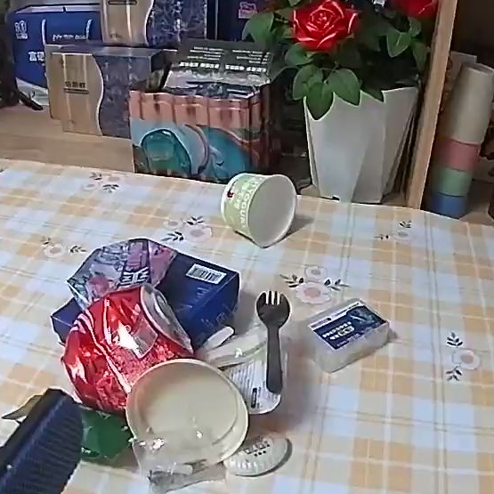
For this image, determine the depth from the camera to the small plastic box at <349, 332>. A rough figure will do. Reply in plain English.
It's 0.50 m away.
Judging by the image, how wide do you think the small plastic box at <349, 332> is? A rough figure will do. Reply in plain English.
Approximately 0.06 m.
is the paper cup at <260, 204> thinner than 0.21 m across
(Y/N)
Y
